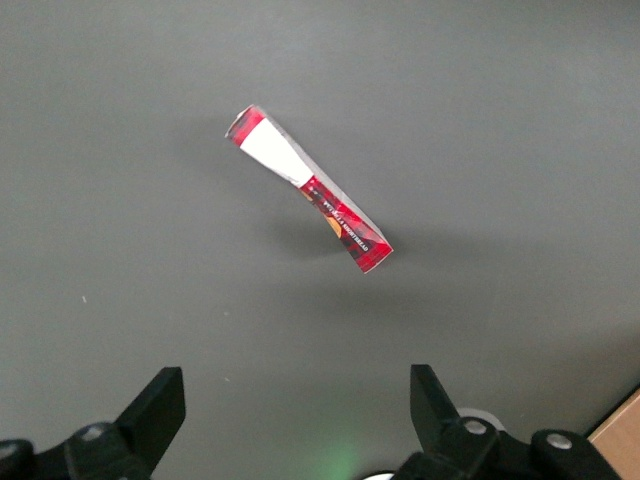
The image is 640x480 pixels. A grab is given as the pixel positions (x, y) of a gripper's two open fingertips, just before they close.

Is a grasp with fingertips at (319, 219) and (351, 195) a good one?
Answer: Yes

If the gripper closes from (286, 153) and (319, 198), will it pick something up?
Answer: No

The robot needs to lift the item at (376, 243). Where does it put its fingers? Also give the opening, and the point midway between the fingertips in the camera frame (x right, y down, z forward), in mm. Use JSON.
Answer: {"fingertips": [[302, 201], [331, 173]], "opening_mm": 44, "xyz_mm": [-7, -62, 424]}

